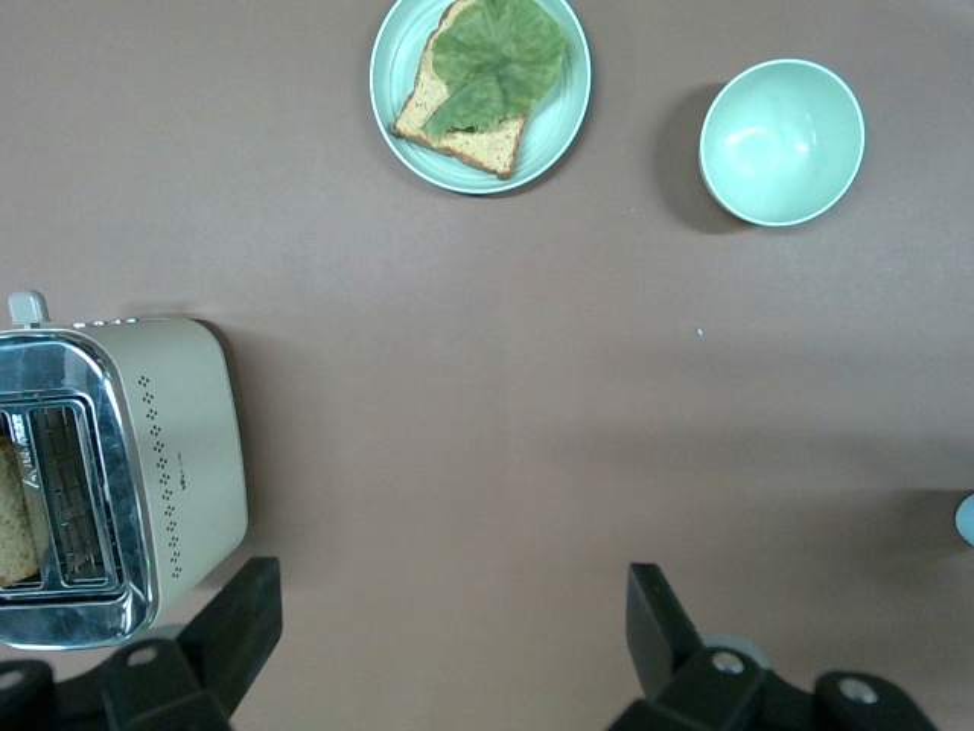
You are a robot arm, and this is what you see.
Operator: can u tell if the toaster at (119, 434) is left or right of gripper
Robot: left
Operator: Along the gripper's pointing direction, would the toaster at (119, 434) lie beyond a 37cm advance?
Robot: no
